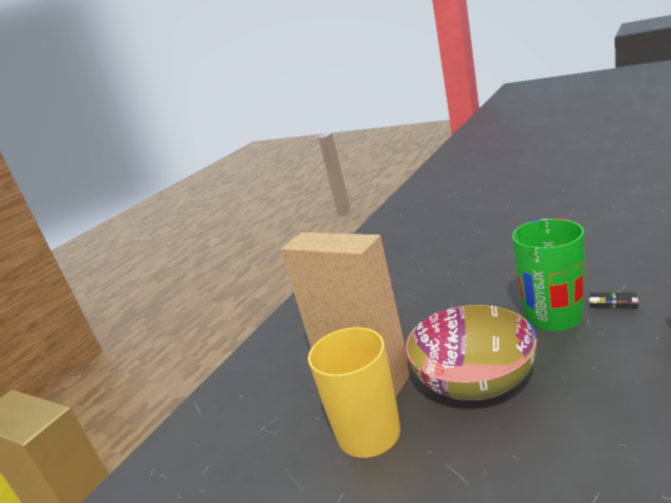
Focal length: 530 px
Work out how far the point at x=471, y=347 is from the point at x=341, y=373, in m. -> 0.168 m
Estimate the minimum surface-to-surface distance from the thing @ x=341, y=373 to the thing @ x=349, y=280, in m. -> 0.019 m
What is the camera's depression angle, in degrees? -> 24°
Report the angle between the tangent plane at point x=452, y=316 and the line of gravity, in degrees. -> 8°
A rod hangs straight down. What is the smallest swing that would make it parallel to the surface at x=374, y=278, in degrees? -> 0°
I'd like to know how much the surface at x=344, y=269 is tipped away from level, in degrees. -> 90°
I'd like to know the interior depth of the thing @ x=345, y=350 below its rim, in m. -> 0.103 m
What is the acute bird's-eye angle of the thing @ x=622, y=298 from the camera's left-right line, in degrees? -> 23°
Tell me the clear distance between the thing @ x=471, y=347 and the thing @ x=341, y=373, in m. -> 0.032 m
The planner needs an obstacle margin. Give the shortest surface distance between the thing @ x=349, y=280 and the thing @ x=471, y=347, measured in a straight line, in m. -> 0.005 m
